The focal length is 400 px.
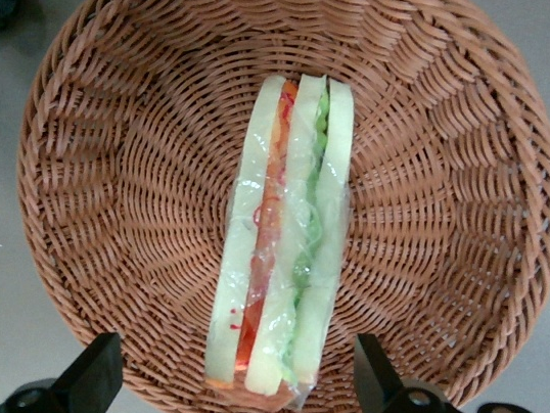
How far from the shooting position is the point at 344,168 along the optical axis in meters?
0.187

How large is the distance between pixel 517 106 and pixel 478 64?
0.024 m

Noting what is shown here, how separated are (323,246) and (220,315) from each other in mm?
54

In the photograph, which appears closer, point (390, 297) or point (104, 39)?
point (104, 39)

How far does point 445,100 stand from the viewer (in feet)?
0.653

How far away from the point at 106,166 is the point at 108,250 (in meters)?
0.058

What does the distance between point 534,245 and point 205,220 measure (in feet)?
0.598

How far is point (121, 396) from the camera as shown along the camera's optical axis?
1.137 feet

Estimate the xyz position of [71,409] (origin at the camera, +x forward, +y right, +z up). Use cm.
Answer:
(11.0, -5.8, -5.8)

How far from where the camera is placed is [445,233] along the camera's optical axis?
23.4 cm

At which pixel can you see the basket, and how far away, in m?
(74,165), 0.242 m

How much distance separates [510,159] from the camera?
0.183 m

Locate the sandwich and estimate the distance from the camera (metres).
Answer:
(283, 258), 0.170 metres

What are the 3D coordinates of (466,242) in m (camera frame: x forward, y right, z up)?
(0.223, 0.108, -0.020)

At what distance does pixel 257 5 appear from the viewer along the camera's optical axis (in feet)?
0.660

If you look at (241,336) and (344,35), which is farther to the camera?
(344,35)

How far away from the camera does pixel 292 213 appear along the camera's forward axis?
0.174 m

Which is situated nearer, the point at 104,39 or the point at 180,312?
the point at 104,39

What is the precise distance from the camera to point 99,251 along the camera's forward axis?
0.266 meters
